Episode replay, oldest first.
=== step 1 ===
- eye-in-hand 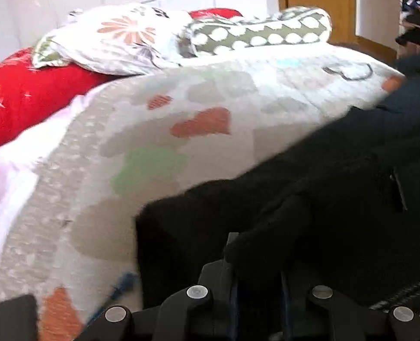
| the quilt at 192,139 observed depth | 35.0 cm |
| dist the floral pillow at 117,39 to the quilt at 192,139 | 44.0 cm |
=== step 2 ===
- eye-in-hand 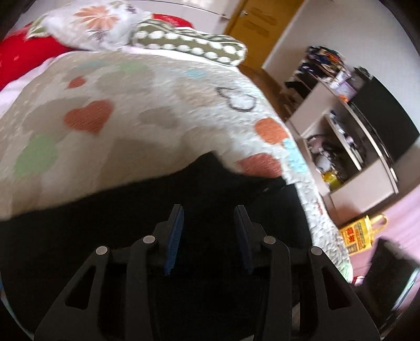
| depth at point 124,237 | 11.4 cm |
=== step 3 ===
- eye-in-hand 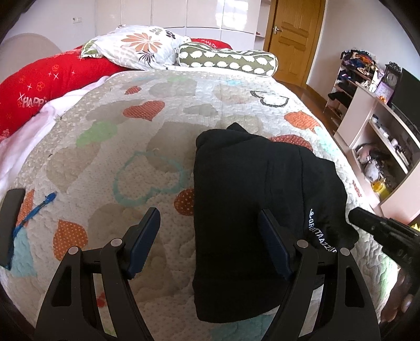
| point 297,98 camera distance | 43.8 cm |
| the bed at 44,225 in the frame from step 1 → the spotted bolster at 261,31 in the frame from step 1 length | 65.9 cm |
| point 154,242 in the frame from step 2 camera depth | 7.3 cm |
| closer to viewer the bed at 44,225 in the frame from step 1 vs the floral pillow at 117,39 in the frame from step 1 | the bed |
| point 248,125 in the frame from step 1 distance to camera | 34.9 cm |
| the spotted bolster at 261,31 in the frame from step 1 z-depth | 63.7 cm |
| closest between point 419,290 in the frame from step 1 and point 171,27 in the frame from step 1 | point 419,290 in the frame from step 1 |
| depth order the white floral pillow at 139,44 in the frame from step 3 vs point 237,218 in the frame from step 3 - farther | the white floral pillow at 139,44 in the frame from step 3 |
